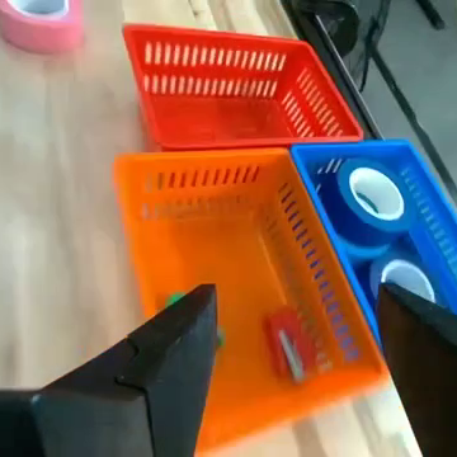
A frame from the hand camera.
* **the orange basket @ 230,254 side relative to gripper (left/right):** Left.
* **offset to the red basket @ 225,83, gripper frame:** Left 4.3 cm / up 4.9 cm / forward 27.1 cm.
* **L/R of the blue basket @ 447,241 w.r.t. gripper:** Right.
* **fingertips to the red stapler @ 287,348:** 14.1 cm.
